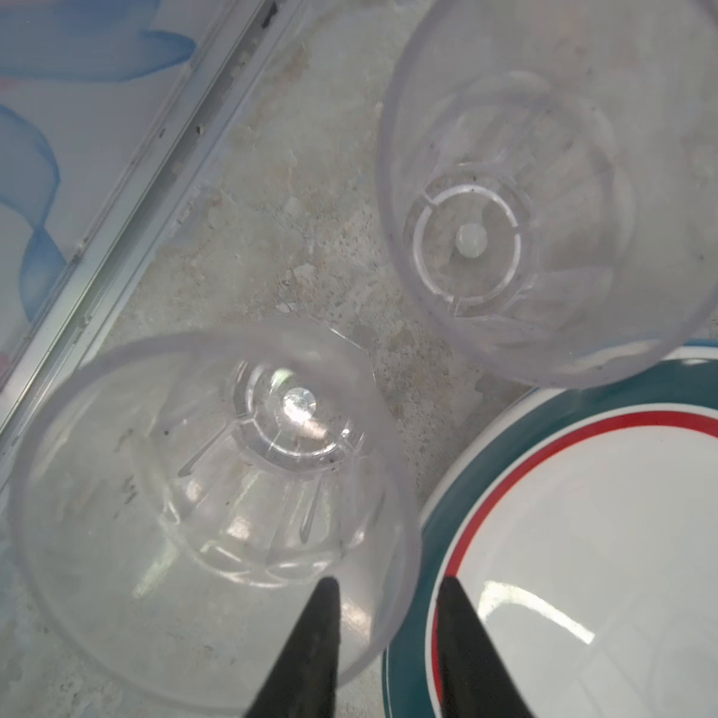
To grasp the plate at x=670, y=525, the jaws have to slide right.
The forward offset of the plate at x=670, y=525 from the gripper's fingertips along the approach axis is 2.1 in.
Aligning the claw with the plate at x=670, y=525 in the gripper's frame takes 4.4 in to the right and 1.3 in down.
